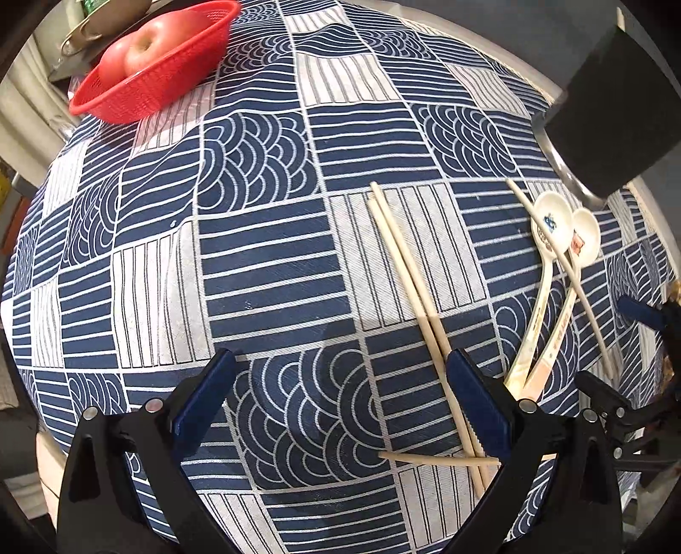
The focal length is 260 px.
viewer distance to the spot at pixel (388, 377) - 0.12 meters
the spot at pixel (388, 377) distance from the spot at pixel (413, 137) - 0.14 meters
lens-to-spot at pixel (204, 138) distance - 0.14 meters
the spot at pixel (197, 229) z distance from camera - 0.13 meters
measured distance the spot at pixel (240, 466) to the spot at pixel (122, 359) - 0.09 meters
